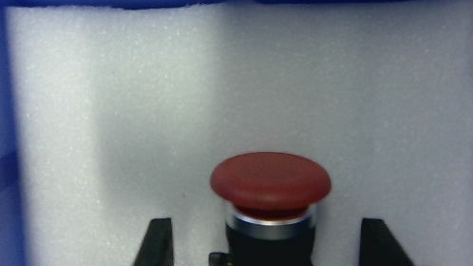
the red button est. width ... 4 cm
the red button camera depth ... 13 cm
